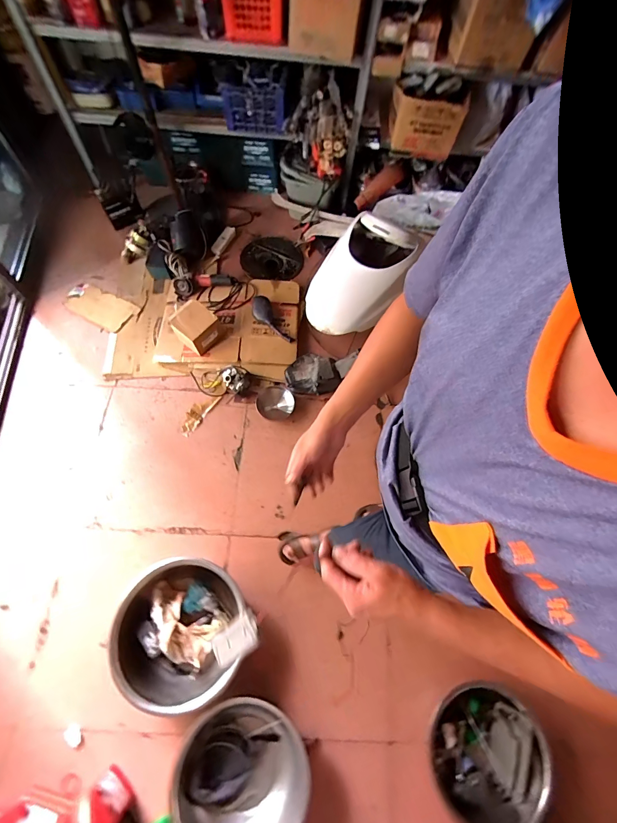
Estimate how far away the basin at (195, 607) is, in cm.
111.8
